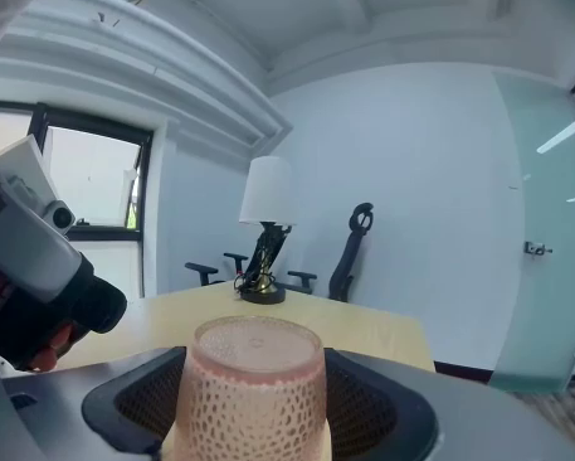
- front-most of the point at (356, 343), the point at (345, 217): The point at (356, 343)
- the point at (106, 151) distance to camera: 1.1 meters
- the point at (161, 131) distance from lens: 1.2 meters
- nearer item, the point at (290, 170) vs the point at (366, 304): The point at (290, 170)
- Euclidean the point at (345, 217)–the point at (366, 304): 0.7 meters
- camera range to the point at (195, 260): 1.5 meters
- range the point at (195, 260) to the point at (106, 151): 1.2 meters
